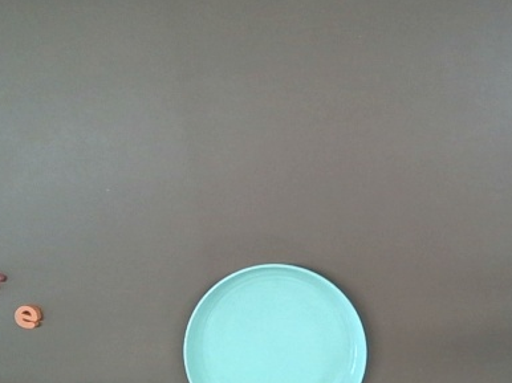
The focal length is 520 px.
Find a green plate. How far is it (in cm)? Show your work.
Pixel: (273, 350)
Opposite edges: (183, 352), (368, 352)
Size in the image = 368 - 183 = 185 px
True size ~ 19.9 cm
Depth = focal length * true size / size in the image = 520 * 19.9 / 185 = 55.9 cm
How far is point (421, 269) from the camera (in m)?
0.57
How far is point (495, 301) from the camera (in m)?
0.57
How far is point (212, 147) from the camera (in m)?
0.55
